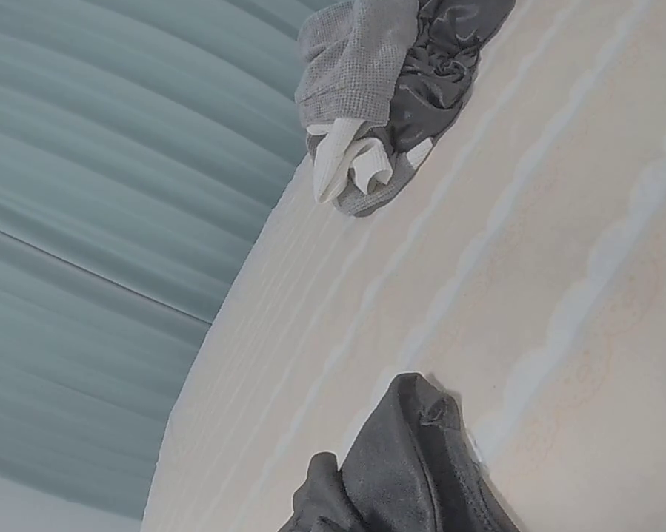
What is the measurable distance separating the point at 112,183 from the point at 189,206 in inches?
12.83

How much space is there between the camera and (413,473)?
11.7 centimetres

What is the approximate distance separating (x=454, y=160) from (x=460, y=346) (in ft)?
0.508

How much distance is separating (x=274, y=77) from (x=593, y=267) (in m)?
1.557

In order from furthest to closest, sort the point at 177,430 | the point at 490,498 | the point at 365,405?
the point at 177,430 > the point at 365,405 > the point at 490,498

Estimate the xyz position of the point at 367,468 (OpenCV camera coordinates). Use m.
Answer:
(0.013, 0.079, 0.137)

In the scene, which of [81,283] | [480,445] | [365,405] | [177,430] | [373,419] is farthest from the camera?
[81,283]

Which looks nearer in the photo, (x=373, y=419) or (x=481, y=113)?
(x=373, y=419)

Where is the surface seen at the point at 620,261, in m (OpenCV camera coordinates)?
(0.097, -0.007, 0.111)

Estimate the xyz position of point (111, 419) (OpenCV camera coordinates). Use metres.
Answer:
(-1.220, 0.751, 1.832)

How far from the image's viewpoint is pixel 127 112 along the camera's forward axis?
141.6cm

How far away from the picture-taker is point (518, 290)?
149 mm

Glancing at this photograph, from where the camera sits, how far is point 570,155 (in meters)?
0.163

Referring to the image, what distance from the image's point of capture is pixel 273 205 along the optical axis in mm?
1619

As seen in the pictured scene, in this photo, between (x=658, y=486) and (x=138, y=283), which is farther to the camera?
(x=138, y=283)

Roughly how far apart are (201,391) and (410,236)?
73.8cm

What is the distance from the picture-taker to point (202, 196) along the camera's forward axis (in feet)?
5.153

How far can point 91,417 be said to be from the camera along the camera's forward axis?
1.805 m

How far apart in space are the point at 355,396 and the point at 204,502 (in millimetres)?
346

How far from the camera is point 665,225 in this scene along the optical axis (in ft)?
0.333

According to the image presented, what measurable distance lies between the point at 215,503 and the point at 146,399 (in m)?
1.724

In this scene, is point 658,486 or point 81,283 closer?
point 658,486

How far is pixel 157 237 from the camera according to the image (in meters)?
1.594
